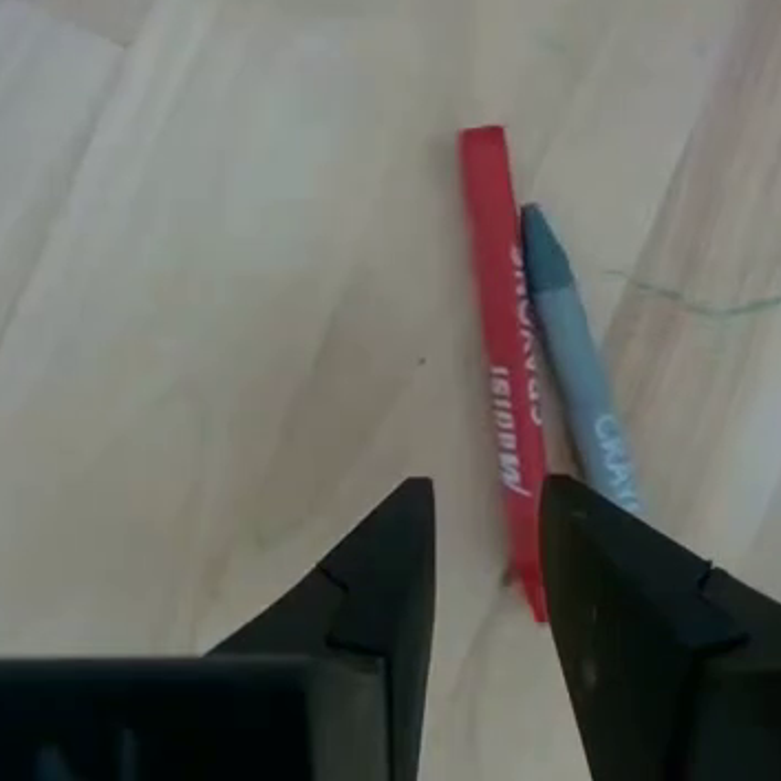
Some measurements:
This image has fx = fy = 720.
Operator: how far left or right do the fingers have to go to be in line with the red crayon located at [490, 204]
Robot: Right: 0.2 cm
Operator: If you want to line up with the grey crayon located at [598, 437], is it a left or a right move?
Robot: Right
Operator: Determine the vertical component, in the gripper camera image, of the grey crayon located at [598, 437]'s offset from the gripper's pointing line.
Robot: Up: 0.5 cm
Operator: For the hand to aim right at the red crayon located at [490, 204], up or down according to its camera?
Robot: Up
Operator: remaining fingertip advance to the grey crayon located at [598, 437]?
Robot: Approximately 1.9 cm
